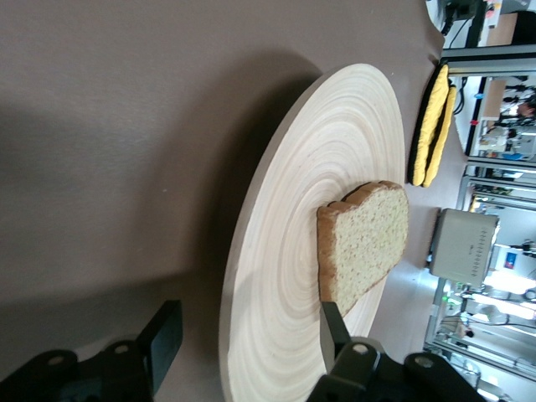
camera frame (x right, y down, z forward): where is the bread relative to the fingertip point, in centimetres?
(10.0, -3.9, 15.5)
